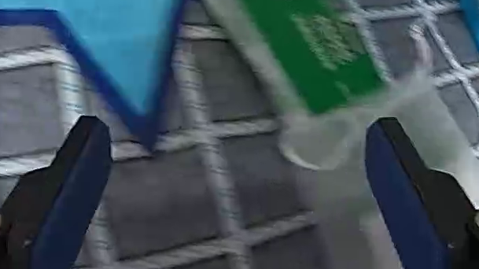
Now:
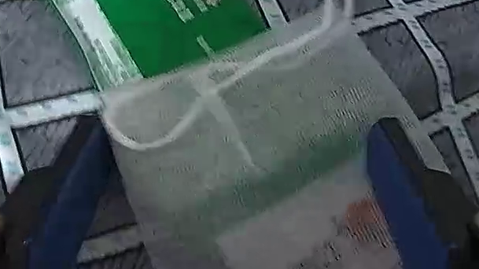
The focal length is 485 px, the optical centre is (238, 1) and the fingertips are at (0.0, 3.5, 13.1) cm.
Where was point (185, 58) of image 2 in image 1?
[334, 100]
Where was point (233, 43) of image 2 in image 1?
[363, 91]
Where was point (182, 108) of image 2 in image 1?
[338, 140]
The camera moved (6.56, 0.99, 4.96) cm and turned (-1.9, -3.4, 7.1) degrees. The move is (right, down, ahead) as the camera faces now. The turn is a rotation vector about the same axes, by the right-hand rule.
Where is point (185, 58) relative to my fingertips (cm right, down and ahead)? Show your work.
Match in image 1: (334, 100)
Lens distortion: small
With the camera's turn undone = (334, 100) rotated by (1.9, 3.4, -7.1) degrees = (374, 70)
Disparity in x = 374 - 185 = 189 px
Pixels from centre = 374 - 238 = 136 px
Depth = (focal length · move right - pixels from centre · move ahead) / disparity = (485 · 6.56 - 136 · 4.96) / 189 = (3181.6 - 674.56) / 189 = 2507.04 / 189 = 13.3 cm
Right of the camera = (x - centre x) · depth / focal length = (185 - 238) · 13.3 / 485 = -1.5 cm
Down from the camera = (y - centre y) · depth / focal length = (58 - 1) · 13.3 / 485 = 1.6 cm
Offset = (right, down, depth) - fingertips = (-1.5, 1.6, 13.3) - (0.0, 3.5, 13.1) = (-1.5, -1.9, 0.2) cm
Would the fingertips close on that exact spot? maybe
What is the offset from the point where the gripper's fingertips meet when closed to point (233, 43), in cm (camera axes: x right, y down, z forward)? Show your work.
Match in image 1: (363, 91)
Lens distortion: small
With the camera's turn undone = (363, 91) rotated by (1.9, 3.4, -7.1) degrees = (403, 58)
Disparity in x = 403 - 233 = 170 px
Pixels from centre = 403 - 238 = 165 px
Depth = (focal length · move right - pixels from centre · move ahead) / disparity = (485 · 6.56 - 165 · 4.96) / 170 = (3181.6 - 818.4) / 170 = 2363.2 / 170 = 13.9 cm
Right of the camera = (x - centre x) · depth / focal length = (233 - 238) · 13.9 / 485 = -0.1 cm
Down from the camera = (y - centre y) · depth / focal length = (43 - 1) · 13.9 / 485 = 1.2 cm
Offset = (right, down, depth) - fingertips = (-0.1, 1.2, 13.9) - (0.0, 3.5, 13.1) = (-0.1, -2.3, 0.8) cm
Would the fingertips close on that exact spot? no
